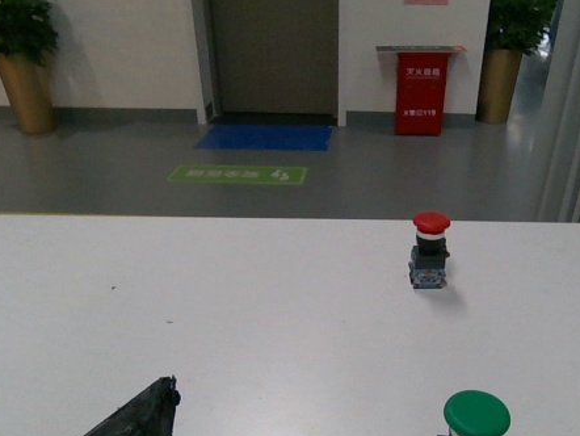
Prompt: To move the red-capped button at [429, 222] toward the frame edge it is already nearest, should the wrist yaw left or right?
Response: left

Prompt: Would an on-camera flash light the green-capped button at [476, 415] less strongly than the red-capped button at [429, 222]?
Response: no

